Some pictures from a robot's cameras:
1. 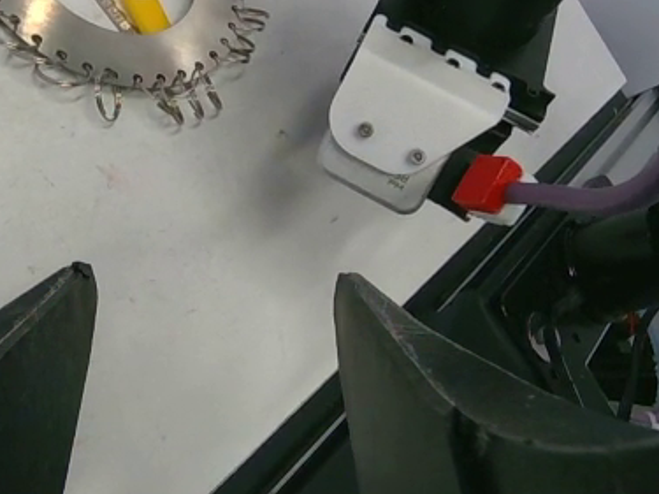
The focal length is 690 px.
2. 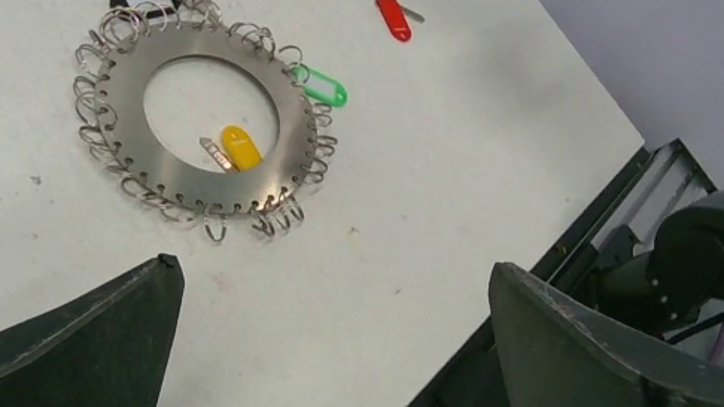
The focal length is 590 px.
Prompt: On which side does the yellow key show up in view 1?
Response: left

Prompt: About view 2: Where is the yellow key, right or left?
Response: left

